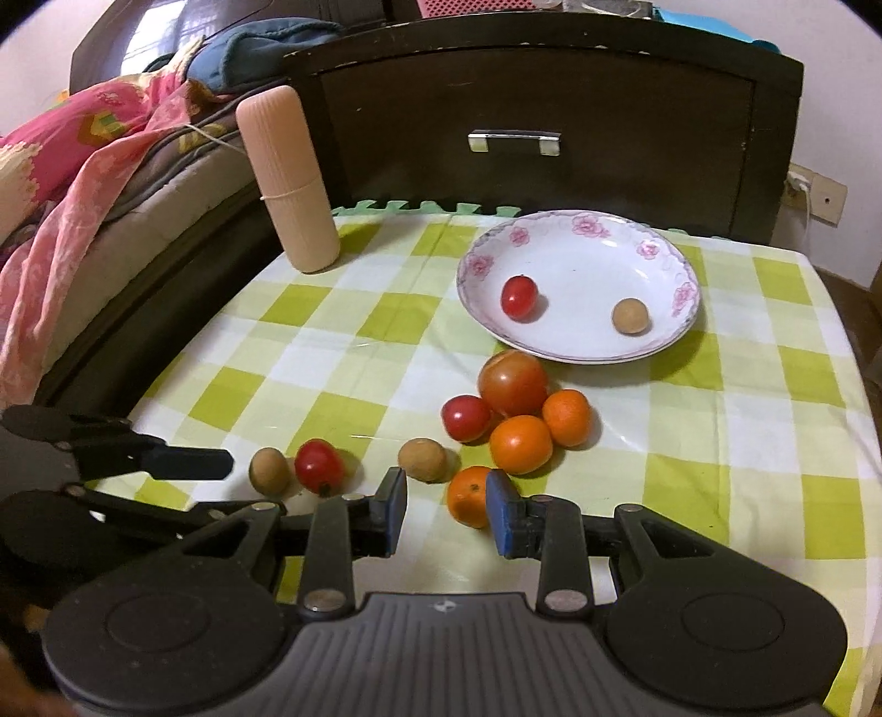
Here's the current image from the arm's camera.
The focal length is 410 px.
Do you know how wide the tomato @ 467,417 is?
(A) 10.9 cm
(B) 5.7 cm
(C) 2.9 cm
C
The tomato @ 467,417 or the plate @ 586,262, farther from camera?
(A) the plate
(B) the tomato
A
